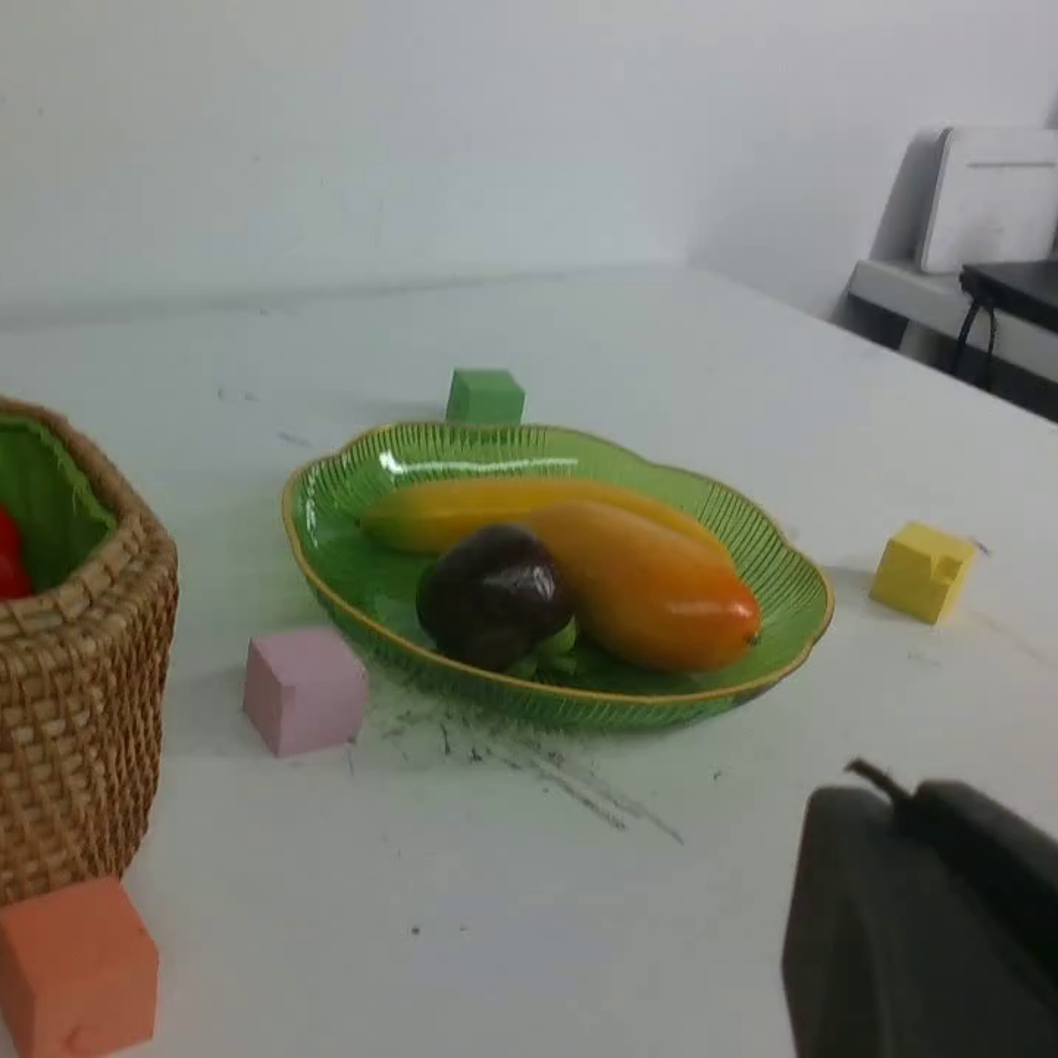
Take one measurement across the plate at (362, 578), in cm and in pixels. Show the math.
Physical size ≈ 24.1 cm
Edge pixels: (288, 483), (801, 662)
Apparent size = √((801 − 288)² + (662 − 483)²) = 543 px
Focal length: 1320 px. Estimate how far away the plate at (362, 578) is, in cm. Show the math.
Depth = focal length × physical size ÷ apparent size = 1320 × 24.1 ÷ 543 = 58.6 cm
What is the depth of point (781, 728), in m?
0.551
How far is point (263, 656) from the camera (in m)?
0.495
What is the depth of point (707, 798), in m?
0.506
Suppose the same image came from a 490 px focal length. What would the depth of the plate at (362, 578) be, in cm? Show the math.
Depth = focal length × physical size ÷ apparent size = 490 × 24.1 ÷ 543 = 21.7 cm
